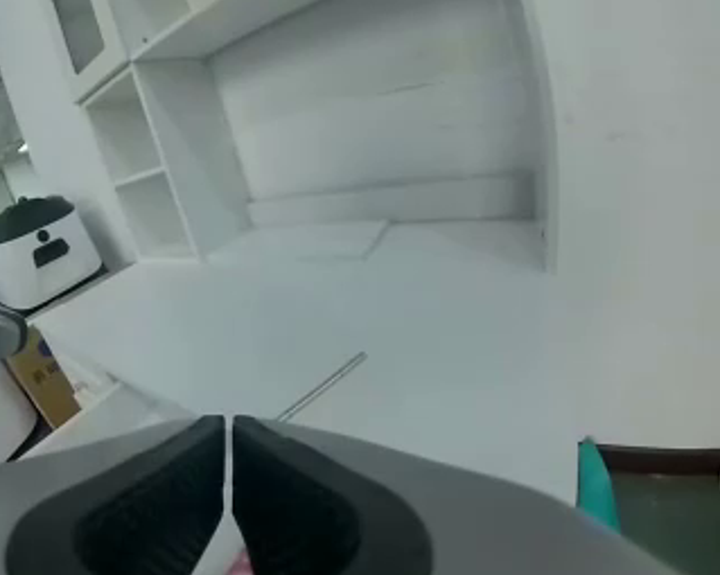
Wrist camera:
farther from camera: the spot at (100,170) than the spot at (109,21)? Yes or no?
Yes.
What distance separates the stick at (321,386) from the camera? Answer in cm. Answer in a sentence.
I'd say 37.1 centimetres.
Estimate depth: the spot at (204,465). Answer in cm. Tell me briefly.
Depth: 9.2 centimetres.
depth of the spot at (308,82) relative to the spot at (165,382), how much more
Answer in cm. Tell me briefly.
Roughly 30.0 centimetres farther from the camera.
What depth does the camera see the spot at (454,174) at? Answer in cm. Answer in a sentence.
I'd estimate 70.3 centimetres.
10 centimetres: is the spot at (414,404) farther than that from the camera? Yes or no?
Yes.
